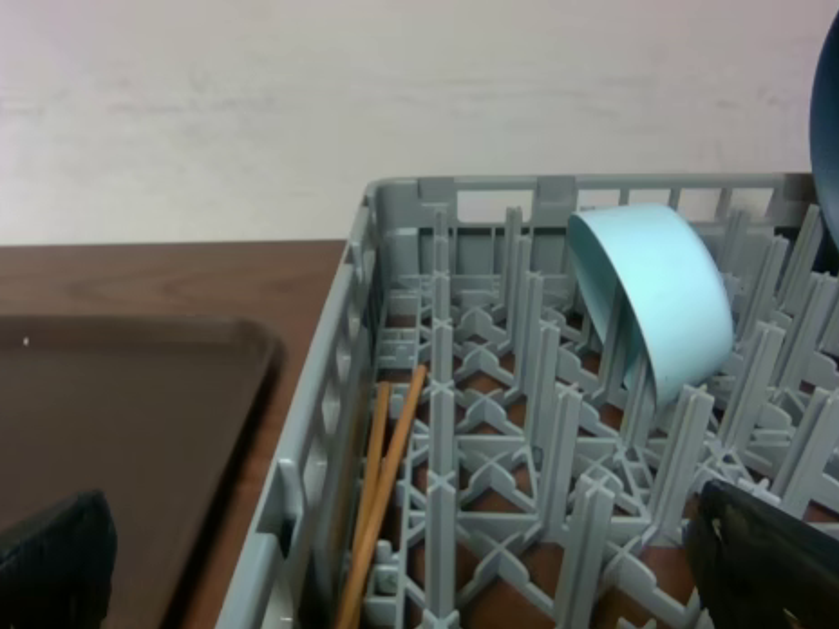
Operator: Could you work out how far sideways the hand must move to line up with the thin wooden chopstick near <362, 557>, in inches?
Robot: left 0.5 in
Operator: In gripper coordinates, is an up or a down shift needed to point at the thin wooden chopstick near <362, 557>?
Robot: down
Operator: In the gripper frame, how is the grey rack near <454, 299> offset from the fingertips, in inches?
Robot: right 1.9 in, down 4.2 in, forward 14.4 in
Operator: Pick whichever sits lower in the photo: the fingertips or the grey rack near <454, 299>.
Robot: the fingertips
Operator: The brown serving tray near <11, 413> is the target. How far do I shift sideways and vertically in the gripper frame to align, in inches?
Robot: left 10.0 in, down 5.7 in
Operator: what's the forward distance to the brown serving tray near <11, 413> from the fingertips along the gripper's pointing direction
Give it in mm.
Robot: 253 mm
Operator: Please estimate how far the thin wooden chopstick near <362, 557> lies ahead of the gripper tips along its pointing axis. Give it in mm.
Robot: 120 mm
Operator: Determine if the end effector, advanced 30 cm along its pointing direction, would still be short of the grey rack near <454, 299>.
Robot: yes
